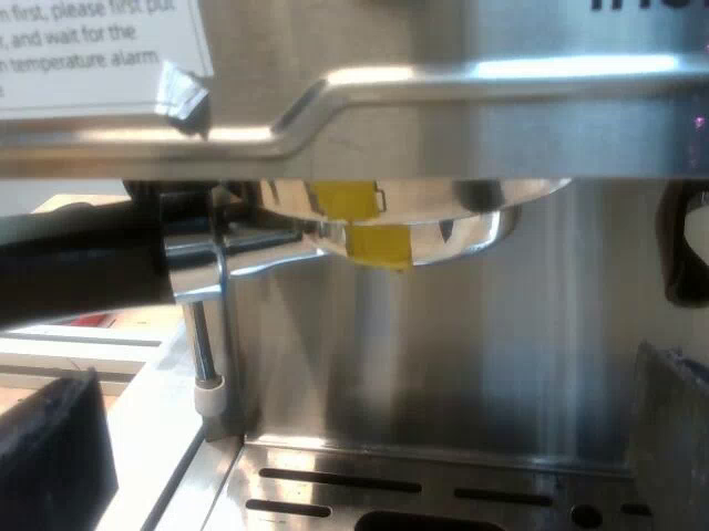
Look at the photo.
How distant is the paper label at [100, 50] from the steam wand at [203, 332]?
1: 283mm
2: 170mm
2
How far is pixel [472, 177] located from pixel [447, 208]?
1: 26mm
2: 14mm
1
How far into the scene is pixel [317, 191], counting from the camera?
1: 127mm
2: 227mm
1
